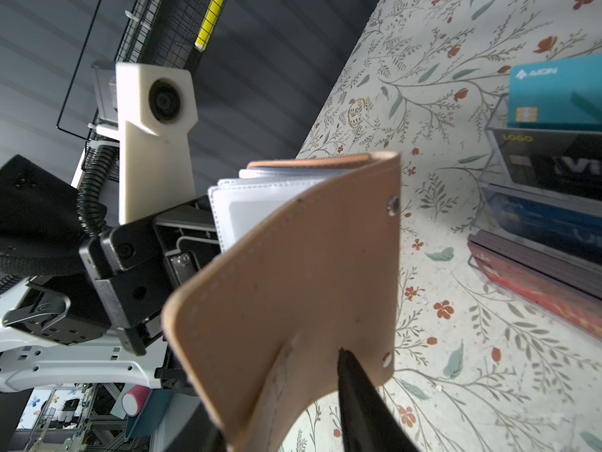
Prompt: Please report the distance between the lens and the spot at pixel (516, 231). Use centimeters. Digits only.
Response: 19.0

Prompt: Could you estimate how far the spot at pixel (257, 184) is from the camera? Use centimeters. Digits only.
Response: 9.6

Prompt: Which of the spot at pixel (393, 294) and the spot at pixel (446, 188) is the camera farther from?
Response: spot at pixel (446, 188)

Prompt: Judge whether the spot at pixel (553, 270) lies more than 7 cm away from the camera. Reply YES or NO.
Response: YES.

